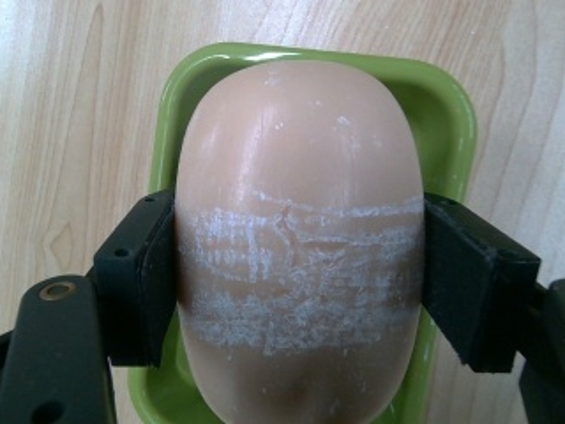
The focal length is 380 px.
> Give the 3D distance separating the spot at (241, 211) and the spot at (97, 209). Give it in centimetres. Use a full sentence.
Measured in 3D, the distance from the spot at (241, 211) to the spot at (97, 209) is 11.2 centimetres.
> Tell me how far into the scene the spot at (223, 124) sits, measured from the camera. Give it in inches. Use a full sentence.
In camera coordinates, the spot at (223, 124) has a depth of 2.7 inches.
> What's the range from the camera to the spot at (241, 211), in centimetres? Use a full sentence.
The distance from the camera to the spot at (241, 211) is 6.5 centimetres.
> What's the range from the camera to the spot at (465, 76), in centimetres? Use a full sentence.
The spot at (465, 76) lies at roughly 13.7 centimetres from the camera.
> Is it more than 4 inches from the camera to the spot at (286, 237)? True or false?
false
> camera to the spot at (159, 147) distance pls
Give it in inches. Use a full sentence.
Relative to the camera, the spot at (159, 147) sits at a depth of 4.4 inches.
